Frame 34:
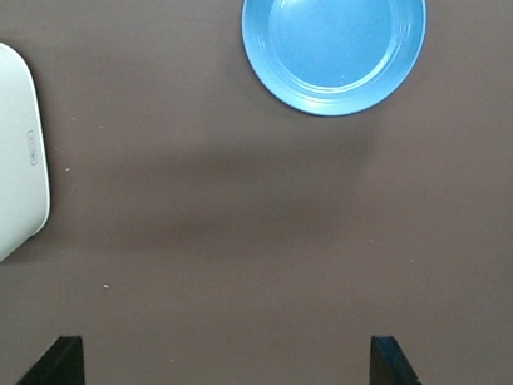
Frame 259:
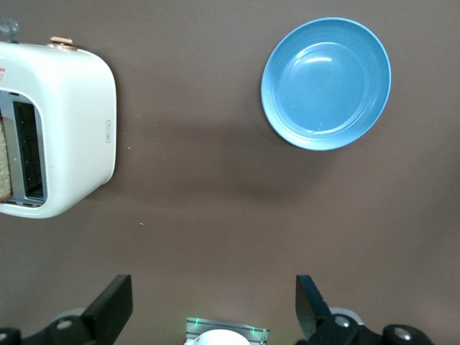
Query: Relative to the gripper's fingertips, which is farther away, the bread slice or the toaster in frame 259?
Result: bread slice
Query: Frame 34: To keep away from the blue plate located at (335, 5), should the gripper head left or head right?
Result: left
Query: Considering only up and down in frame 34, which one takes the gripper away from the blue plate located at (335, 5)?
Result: down
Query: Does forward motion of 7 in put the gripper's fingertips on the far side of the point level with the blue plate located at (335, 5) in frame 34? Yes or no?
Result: no
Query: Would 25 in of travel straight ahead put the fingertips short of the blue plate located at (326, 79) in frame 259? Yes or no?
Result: no
